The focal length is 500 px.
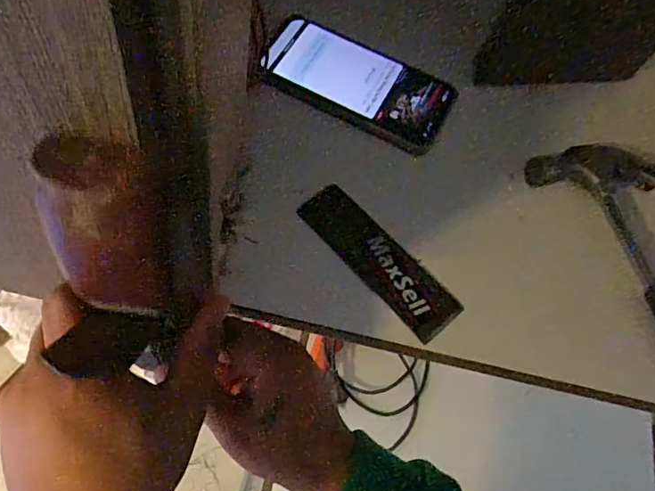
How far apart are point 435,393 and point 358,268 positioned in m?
0.570

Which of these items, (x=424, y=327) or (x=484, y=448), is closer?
(x=424, y=327)

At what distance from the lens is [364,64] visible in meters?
0.450

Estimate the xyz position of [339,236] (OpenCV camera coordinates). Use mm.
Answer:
(8, -6, 377)

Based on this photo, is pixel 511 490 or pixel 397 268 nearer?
pixel 397 268

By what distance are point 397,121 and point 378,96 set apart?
2.8cm

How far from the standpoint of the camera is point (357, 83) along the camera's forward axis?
437 mm

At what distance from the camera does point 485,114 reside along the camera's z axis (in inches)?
22.41

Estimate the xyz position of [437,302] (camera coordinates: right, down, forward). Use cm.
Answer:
(7.6, 4.1, 36.7)

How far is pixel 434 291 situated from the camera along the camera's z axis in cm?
36.9

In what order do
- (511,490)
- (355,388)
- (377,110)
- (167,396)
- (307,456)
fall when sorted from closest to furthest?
(167,396)
(307,456)
(377,110)
(511,490)
(355,388)

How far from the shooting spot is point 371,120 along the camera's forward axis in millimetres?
423

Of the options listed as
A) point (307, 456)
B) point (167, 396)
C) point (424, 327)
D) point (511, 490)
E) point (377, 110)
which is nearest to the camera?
point (167, 396)

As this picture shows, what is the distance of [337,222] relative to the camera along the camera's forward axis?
1.255 ft

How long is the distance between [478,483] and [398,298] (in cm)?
58.7

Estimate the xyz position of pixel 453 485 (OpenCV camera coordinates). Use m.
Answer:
(0.080, 0.156, 0.333)

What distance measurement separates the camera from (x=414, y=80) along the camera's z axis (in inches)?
17.71

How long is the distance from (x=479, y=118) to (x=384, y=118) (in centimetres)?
19.0

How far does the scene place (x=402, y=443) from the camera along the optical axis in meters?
0.894

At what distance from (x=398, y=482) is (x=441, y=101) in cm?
30.2

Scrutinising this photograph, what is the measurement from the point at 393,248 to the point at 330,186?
0.069 m

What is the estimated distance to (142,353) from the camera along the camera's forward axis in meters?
0.228

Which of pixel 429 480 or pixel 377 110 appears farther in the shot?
pixel 377 110
